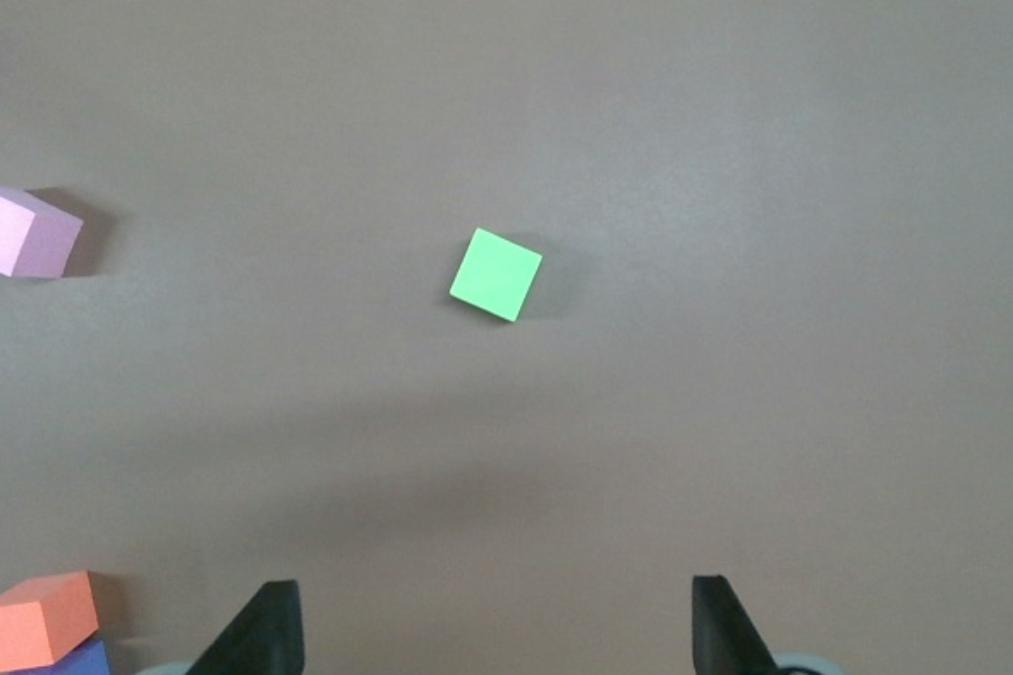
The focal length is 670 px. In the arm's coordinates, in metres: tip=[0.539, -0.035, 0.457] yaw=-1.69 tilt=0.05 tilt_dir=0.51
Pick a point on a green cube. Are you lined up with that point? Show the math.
Green cube: at (497, 275)
Going straight down, the gripper lands at: (541, 370)
Offset right in the picture ≈ -0.035 m
Offset up in the picture ≈ 0.088 m
Picture right, in the arm's axes = (cos(yaw), sin(yaw)) = (cos(-1.69), sin(-1.69)) = (-0.119, -0.993)
Picture up, in the arm's axes = (-sin(yaw), cos(yaw)) = (0.993, -0.119)
Move = offset right · picture right + offset up · picture up = -0.035 · (-0.119, -0.993) + 0.088 · (0.993, -0.119) = (0.092, 0.024) m
Goal = tip + move = (0.539, -0.035) + (0.092, 0.024) = (0.631, -0.011) m
Length of the move = √(0.092² + 0.024²) = 0.095 m
Lined up (within 0.02 m)? 0.095 ≥ 0.02, so no
